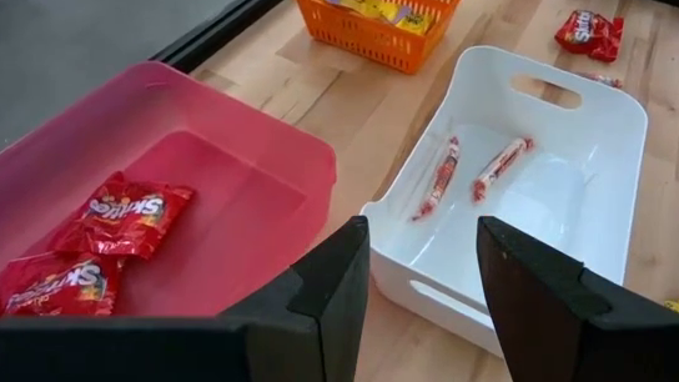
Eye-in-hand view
After the wrist spins the camera 180 degrees about its viewing axis, where does the shiny red packet at column 588, row 35 appear, right or left?
left
Is the right half of the image free of the part of the pink bin at column 155, row 126?
yes
Dragging the thin red-and-white candy stick at column 522, row 145 to the right in the image: away from the centre or toward the centre?
away from the centre
